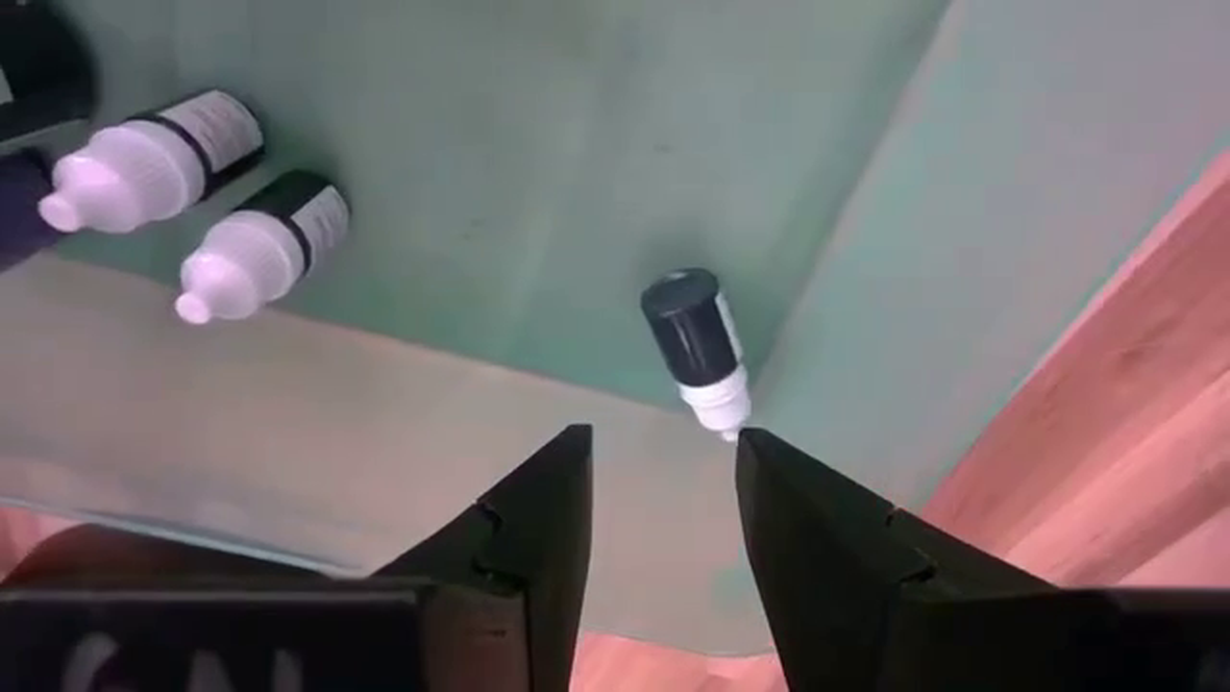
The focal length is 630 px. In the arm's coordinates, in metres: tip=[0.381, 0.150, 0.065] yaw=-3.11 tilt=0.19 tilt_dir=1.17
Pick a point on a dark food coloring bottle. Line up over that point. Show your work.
Dark food coloring bottle: pixel (685, 308)
Spot straight below the gripper: (677, 348)
Offset right in the image ≈ 0.001 m
Offset up in the image ≈ 0.010 m
Image right, in the arm's axes = (cos(yaw), sin(yaw)) = (cos(-3.11), sin(-3.11)) = (-1.000, -0.032)
Image up, in the arm's axes = (-sin(yaw), cos(yaw)) = (0.032, -1.000)
Move = offset right * image right + offset up * image up = 0.001 * (-1.000, -0.032) + 0.010 * (0.032, -1.000) = (-0.001, -0.010) m
Target = tip + move = (0.381, 0.150) + (-0.001, -0.010) = (0.380, 0.140) m
Length of the move = sqrt((-0.001)^2 + (-0.010)^2) = 0.010 m
Lined up to begin with (within 0.02 m)? 0.010 < 0.02, so yes
